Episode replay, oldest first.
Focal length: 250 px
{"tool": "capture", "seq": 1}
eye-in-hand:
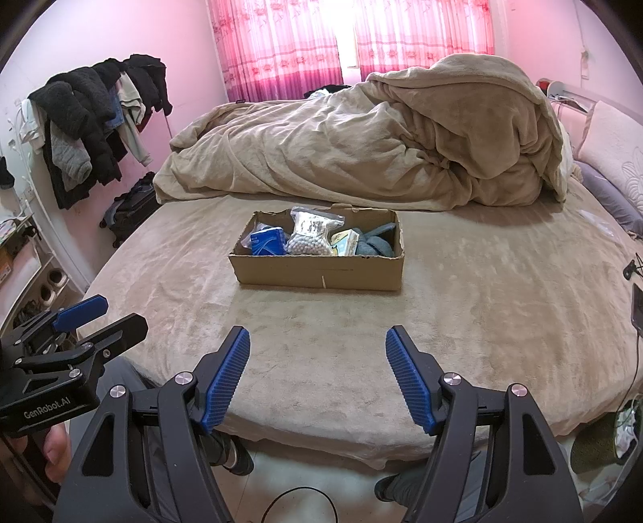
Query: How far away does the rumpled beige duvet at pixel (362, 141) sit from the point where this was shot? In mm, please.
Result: 466
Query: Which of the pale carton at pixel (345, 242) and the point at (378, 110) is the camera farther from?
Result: point at (378, 110)
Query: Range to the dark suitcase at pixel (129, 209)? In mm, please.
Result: 1212
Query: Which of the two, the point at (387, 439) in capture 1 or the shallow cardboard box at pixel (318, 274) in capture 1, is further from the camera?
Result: shallow cardboard box at pixel (318, 274) in capture 1
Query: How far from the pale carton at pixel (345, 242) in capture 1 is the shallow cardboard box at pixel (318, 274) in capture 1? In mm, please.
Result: 59
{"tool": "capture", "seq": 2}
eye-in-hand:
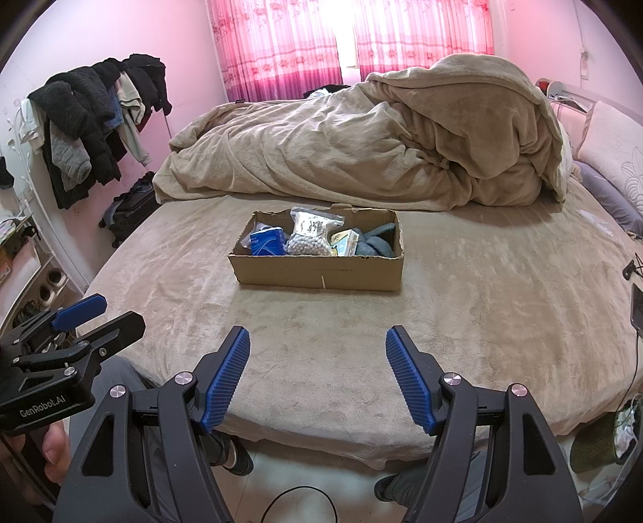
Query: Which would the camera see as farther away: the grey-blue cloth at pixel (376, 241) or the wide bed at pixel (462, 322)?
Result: grey-blue cloth
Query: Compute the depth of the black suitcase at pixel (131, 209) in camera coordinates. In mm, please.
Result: 1208
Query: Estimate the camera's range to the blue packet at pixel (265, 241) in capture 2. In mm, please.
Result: 369
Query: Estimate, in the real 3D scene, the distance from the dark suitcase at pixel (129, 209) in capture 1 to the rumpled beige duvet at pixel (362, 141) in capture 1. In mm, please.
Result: 1493
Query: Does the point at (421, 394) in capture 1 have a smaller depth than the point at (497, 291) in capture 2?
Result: yes
